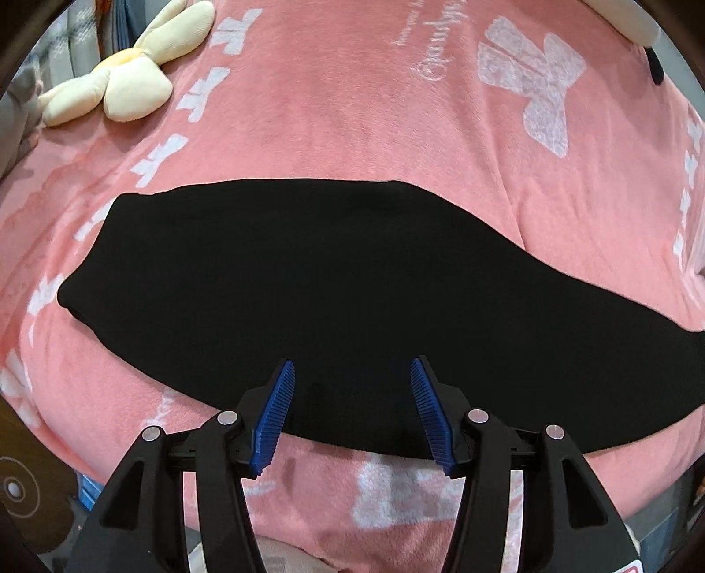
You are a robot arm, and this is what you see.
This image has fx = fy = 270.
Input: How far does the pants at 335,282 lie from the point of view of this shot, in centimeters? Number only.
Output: 19.3
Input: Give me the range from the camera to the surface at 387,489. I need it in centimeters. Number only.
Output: 13.1
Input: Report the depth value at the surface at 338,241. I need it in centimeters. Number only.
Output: 21.3
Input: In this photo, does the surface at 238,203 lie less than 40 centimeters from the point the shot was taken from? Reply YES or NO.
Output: YES
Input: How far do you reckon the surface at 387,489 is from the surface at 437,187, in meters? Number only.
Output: 0.325
